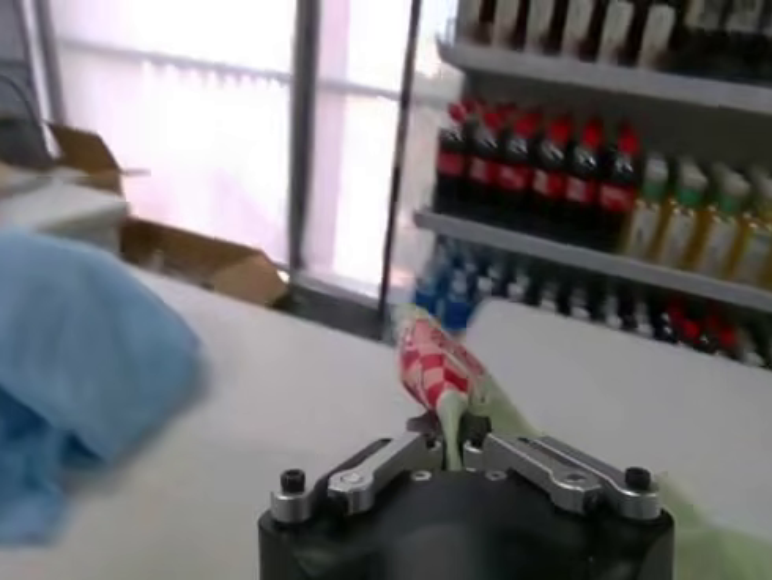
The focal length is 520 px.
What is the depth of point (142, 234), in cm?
219.5
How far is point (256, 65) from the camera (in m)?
1.83
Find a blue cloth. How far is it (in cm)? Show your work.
Location: (21, 371)
Edge pixels: (57, 238), (57, 528)
Span in the image = 528 - 238 = 290 px
Real span ≈ 19.4 cm
Distance = focal length × real span / span in the image = 520 × 19.4 / 290 = 34.8 cm
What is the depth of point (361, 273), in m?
2.06
